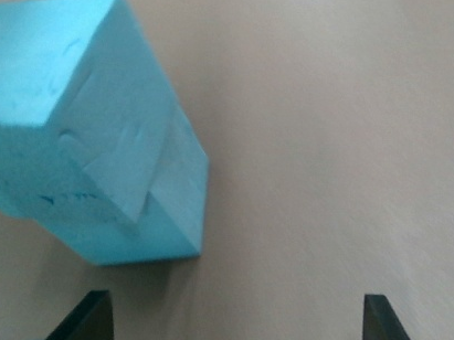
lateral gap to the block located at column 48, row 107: 52 mm left
